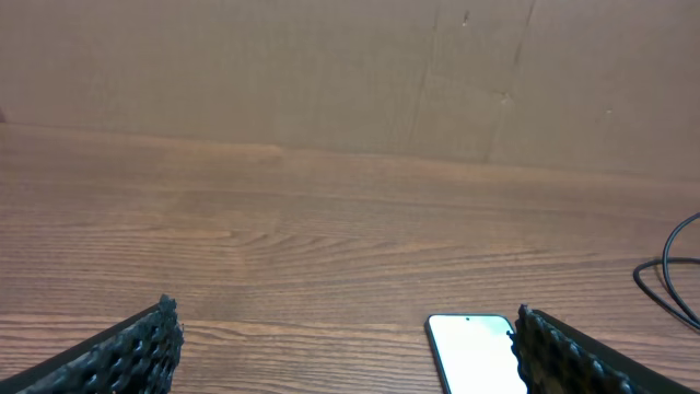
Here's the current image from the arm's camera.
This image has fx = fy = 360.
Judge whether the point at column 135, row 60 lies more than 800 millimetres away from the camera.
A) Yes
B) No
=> B
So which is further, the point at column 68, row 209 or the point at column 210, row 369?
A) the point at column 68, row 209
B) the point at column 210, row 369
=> A
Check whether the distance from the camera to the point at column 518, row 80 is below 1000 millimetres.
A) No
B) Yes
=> B
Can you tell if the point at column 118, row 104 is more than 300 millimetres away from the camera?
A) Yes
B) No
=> A
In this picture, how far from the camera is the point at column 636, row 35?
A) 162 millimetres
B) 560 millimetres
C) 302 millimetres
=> B
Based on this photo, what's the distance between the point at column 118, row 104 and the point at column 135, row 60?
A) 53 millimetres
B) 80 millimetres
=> B
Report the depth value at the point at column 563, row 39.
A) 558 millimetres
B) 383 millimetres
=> A
